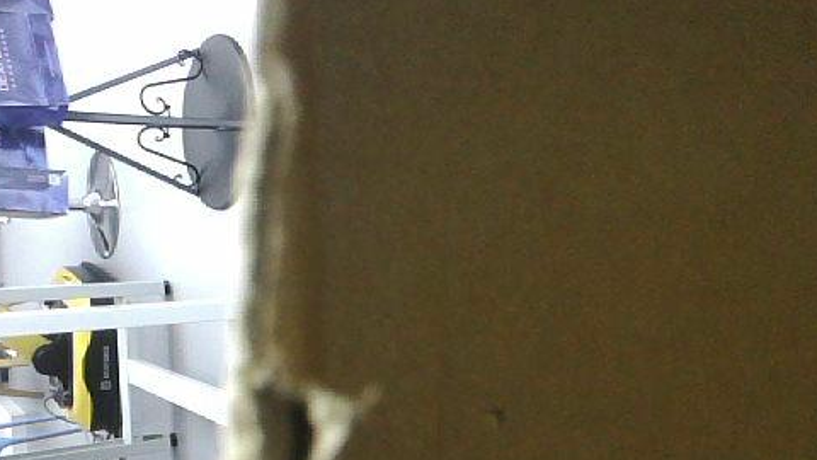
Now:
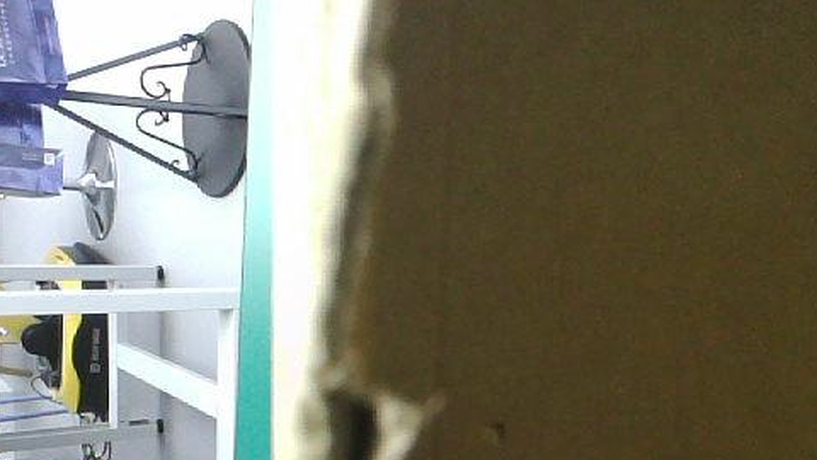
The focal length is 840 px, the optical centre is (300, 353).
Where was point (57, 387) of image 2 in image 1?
[69, 406]
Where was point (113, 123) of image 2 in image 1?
[114, 141]
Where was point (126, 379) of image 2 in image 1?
[138, 394]
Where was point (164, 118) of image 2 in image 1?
[165, 134]
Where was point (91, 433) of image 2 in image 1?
[105, 450]
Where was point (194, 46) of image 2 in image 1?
[192, 62]
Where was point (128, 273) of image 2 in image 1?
[135, 289]
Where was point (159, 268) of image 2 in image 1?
[165, 283]
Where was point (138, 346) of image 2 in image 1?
[149, 361]
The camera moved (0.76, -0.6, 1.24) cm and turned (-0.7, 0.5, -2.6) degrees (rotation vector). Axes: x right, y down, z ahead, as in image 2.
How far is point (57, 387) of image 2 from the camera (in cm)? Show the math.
Same point in image 1: (69, 406)
Lens distortion: small
With the camera's turn undone = (69, 406) rotated by (0.7, -0.5, 2.6) degrees = (59, 385)
Disparity in x = 59 − 57 = 2 px, too small to triangulate
Estimated depth ≈ 366.0 cm
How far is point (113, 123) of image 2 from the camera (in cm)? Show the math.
Same point in image 1: (114, 141)
Lens distortion: small
With the camera's turn undone = (114, 141) rotated by (0.7, -0.5, 2.6) degrees = (116, 121)
Disparity in x = 116 − 113 = 3 px, too small to triangulate
Estimated depth ≈ 285.4 cm
